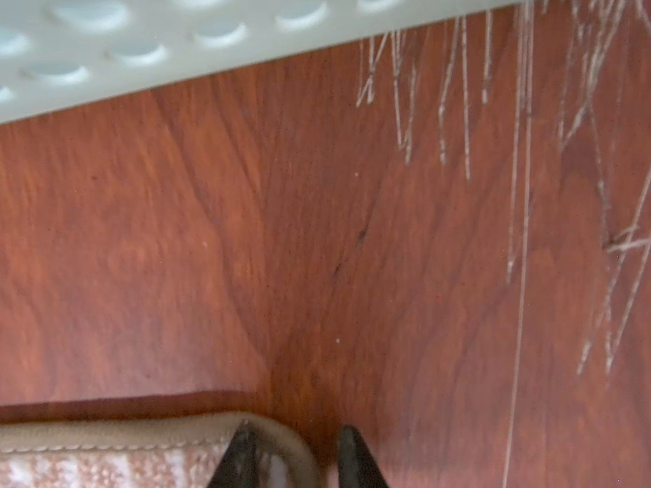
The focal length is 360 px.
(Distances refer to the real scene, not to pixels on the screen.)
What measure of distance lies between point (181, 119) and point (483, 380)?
0.100 meters

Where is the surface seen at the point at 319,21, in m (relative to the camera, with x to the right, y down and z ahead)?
(-0.001, -0.041, 0.073)

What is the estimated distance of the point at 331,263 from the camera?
3.66 inches

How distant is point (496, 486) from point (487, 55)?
10.6cm

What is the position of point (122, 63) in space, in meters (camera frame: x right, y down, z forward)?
(-0.040, -0.033, 0.069)

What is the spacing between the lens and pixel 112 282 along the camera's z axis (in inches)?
3.55

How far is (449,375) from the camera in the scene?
9.9cm

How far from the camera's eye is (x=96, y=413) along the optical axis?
93 millimetres

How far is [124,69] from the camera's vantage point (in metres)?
0.072

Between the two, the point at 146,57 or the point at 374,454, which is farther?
the point at 374,454

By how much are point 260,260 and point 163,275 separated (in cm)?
2.5

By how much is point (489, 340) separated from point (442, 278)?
20mm

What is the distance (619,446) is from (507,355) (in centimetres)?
4.1

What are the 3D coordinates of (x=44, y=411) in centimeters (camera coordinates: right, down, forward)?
(-7.5, 4.2, 9.2)

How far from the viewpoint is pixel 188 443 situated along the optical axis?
0.096m

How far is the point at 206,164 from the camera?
0.088 metres

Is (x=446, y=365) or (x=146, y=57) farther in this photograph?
(x=446, y=365)

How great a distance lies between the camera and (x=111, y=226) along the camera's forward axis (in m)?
0.088

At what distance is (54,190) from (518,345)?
125 mm

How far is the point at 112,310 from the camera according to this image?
9.1 cm
